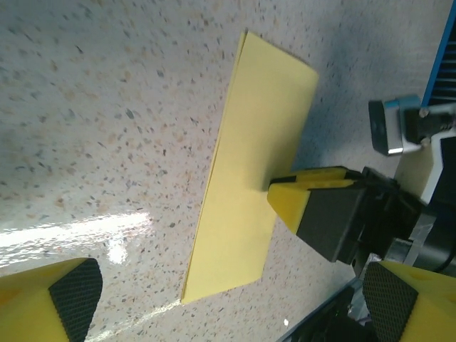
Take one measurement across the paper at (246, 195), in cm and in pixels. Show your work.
Physical size ≈ 19.7 cm
Edge pixels: (224, 290), (281, 51)
Size in the image = √((281 − 224)² + (290 − 51)²) = 246 px
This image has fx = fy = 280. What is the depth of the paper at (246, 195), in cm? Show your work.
Depth = focal length × physical size / size in the image = 280 × 19.7 / 246 = 22.4 cm
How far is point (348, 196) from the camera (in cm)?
18.6
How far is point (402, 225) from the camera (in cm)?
17.9
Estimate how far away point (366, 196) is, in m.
0.187
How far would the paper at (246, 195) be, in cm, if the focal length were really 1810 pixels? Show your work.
Depth = focal length × physical size / size in the image = 1810 × 19.7 / 246 = 144.9 cm
